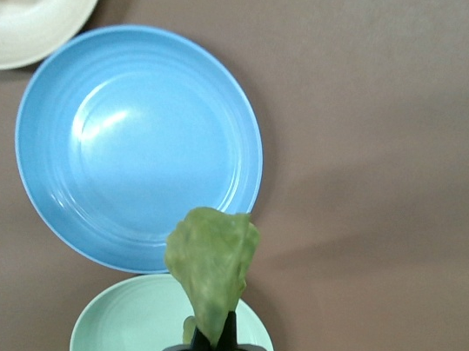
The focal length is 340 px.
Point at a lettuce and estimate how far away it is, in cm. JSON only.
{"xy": [212, 244], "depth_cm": 14.3}
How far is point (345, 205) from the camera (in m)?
0.301
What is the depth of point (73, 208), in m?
0.296
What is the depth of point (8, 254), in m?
0.324
